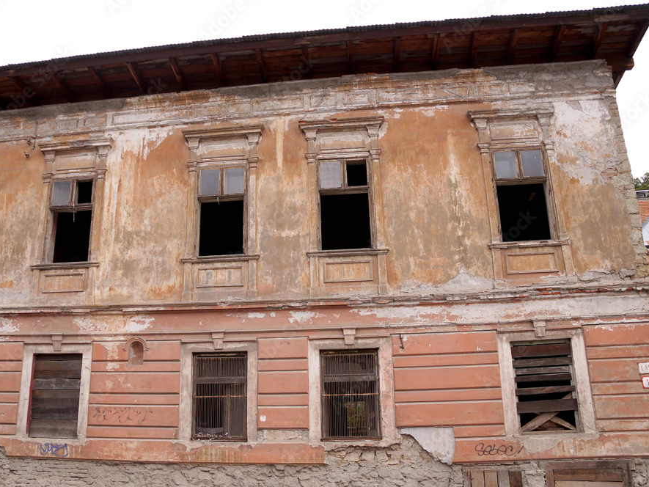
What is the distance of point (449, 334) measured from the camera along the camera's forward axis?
7.38m

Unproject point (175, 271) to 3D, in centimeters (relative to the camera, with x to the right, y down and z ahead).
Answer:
(-242, 46, 801)

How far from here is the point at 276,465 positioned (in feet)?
23.4

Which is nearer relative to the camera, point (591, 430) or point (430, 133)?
point (591, 430)

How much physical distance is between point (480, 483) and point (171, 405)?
463 centimetres

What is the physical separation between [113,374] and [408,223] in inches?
206

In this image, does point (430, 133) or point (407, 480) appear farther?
point (430, 133)

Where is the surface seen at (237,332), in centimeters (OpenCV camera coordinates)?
(-134, 138, 765)

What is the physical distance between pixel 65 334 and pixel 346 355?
4.56 m

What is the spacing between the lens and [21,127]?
9069 mm

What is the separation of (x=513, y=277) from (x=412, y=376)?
7.00ft

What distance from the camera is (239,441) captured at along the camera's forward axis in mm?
7360

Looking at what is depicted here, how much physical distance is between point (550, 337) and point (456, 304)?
1.39 m

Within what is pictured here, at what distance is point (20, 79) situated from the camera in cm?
877

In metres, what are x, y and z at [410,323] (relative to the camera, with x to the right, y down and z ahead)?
(1.29, 1.21, 7.45)

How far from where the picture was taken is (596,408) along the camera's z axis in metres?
6.96

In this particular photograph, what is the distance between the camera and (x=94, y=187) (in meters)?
8.59

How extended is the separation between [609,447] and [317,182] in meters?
5.67

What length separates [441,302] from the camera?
746cm

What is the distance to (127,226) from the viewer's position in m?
8.32
